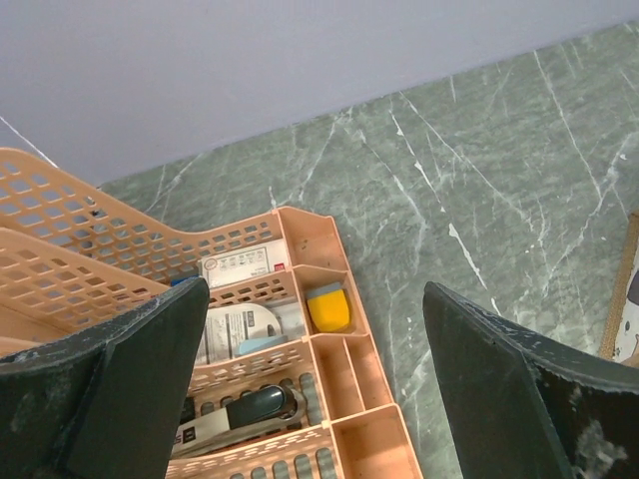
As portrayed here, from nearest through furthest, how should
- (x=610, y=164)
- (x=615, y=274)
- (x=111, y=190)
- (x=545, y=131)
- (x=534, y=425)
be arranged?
(x=534, y=425), (x=615, y=274), (x=610, y=164), (x=545, y=131), (x=111, y=190)

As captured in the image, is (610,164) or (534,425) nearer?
(534,425)

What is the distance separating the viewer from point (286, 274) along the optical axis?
430mm

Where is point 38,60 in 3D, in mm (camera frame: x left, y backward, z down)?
(348, -481, -226)

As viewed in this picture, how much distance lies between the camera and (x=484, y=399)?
3.88 inches

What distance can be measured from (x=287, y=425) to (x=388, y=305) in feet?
0.591

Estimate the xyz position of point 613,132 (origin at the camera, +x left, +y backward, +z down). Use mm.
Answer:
(-424, -556, -158)

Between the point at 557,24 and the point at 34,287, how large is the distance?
81.4 centimetres

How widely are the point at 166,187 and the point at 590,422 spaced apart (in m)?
0.654

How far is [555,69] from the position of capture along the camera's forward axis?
0.633 m

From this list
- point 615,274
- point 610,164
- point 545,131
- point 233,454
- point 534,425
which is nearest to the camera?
point 534,425

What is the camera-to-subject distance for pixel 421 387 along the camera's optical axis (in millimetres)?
427

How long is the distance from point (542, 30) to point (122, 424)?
2.616 ft

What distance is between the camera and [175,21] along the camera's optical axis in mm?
485

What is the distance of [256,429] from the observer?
1.313 ft

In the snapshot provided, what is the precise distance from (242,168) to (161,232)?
8.69 inches

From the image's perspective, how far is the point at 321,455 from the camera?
0.408m

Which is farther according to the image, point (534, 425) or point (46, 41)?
point (46, 41)

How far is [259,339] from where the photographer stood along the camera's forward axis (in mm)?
413

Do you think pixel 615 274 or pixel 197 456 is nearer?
pixel 197 456

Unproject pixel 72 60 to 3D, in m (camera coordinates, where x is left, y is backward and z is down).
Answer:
(0.313, -0.492, -0.231)

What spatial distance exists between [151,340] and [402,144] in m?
0.563

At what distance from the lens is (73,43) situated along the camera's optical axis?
47.5cm
